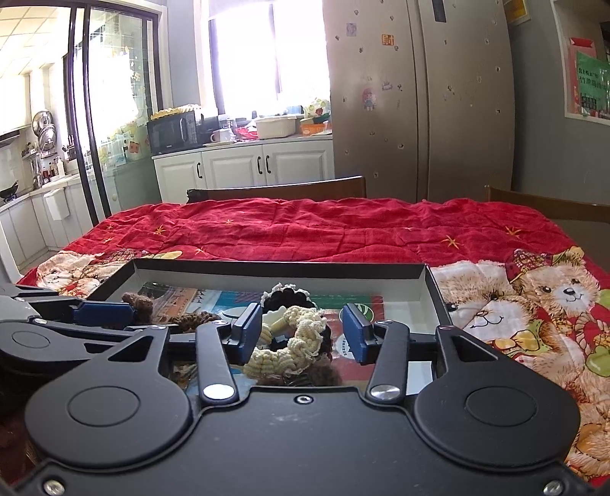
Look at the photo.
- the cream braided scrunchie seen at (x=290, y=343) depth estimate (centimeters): 16.4
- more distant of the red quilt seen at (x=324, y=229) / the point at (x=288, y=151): point at (x=288, y=151)
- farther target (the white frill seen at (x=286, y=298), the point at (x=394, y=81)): point at (x=394, y=81)
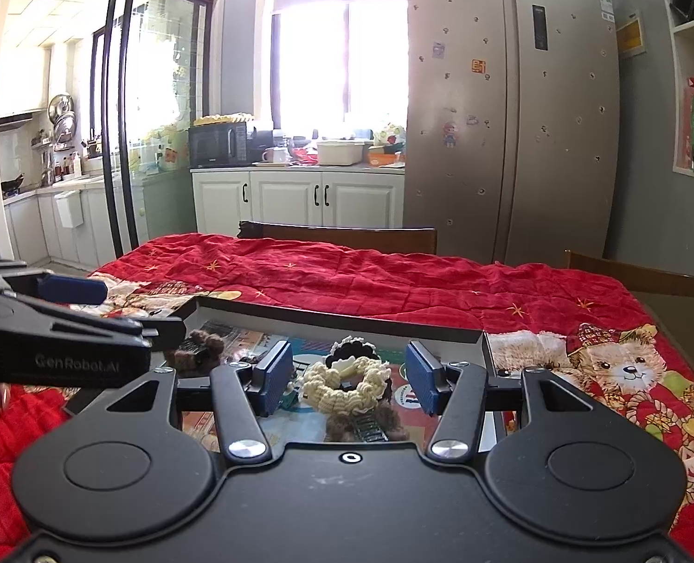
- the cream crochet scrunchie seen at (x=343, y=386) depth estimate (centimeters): 26.3
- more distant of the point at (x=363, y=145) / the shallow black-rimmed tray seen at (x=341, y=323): point at (x=363, y=145)
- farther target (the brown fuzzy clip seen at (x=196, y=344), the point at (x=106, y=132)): point at (x=106, y=132)
